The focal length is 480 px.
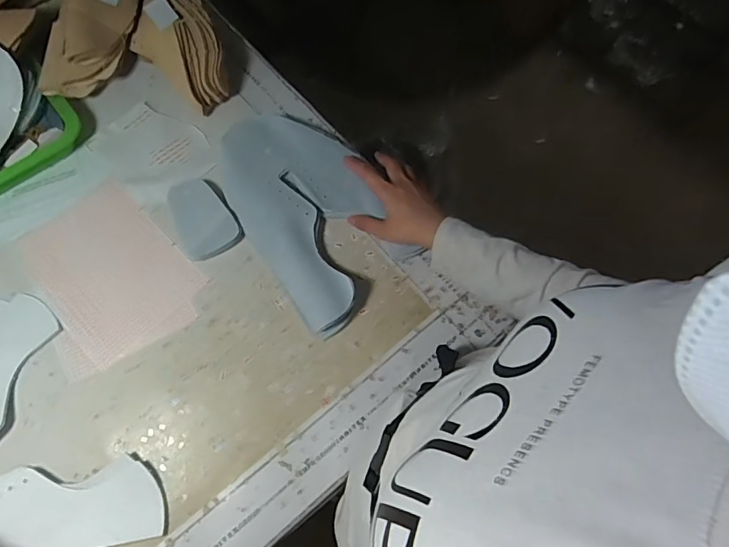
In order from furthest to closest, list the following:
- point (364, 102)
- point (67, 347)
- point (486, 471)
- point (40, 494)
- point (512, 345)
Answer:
point (364, 102)
point (67, 347)
point (40, 494)
point (512, 345)
point (486, 471)

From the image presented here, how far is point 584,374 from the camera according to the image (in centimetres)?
24.5

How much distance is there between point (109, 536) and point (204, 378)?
170 mm

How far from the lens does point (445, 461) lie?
24.9 cm

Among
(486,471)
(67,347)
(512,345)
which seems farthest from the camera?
(67,347)

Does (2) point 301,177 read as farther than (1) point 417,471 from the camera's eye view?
Yes

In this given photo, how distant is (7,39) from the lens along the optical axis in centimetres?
55.0

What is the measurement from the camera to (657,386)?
0.22 m

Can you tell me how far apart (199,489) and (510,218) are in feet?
5.80

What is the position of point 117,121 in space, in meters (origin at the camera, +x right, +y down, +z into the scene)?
(-0.339, -0.209, 0.618)

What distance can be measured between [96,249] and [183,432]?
0.25 metres

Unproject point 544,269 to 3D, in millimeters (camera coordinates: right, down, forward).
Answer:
(178, -5, 499)

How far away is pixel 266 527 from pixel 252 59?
60.8 centimetres

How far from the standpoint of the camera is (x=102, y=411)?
0.49 m

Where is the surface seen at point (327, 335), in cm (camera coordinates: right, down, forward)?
(-4.4, 7.1, 54.6)

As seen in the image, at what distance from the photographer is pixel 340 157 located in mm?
596

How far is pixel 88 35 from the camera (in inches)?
21.84

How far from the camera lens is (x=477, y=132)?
179.4 cm

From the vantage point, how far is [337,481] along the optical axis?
1.633 feet

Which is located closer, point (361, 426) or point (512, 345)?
point (512, 345)

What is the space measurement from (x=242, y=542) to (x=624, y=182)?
6.411 feet

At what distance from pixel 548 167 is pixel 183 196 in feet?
5.29

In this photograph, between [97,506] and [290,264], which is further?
[290,264]
